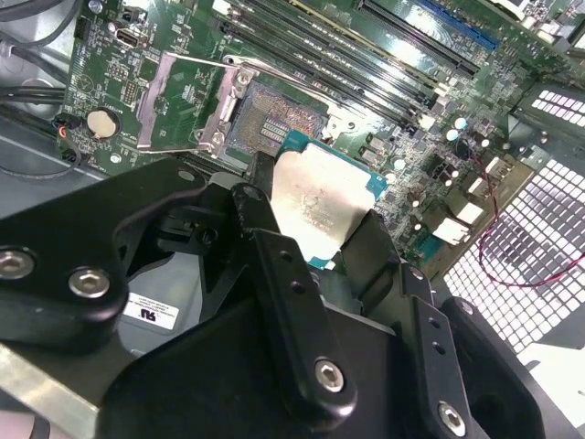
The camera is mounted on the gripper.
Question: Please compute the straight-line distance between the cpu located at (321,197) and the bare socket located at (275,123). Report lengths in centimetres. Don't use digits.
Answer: Thirteen centimetres

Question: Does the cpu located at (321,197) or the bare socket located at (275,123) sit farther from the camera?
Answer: The bare socket

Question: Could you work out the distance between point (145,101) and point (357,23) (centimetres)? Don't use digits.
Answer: Fourteen centimetres

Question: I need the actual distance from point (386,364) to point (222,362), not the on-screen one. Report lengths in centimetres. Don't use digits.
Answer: Four centimetres

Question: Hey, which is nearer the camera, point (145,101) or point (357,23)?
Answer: Point (145,101)

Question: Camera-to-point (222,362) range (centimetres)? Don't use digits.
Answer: Six centimetres

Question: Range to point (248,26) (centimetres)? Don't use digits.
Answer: Twenty-three centimetres

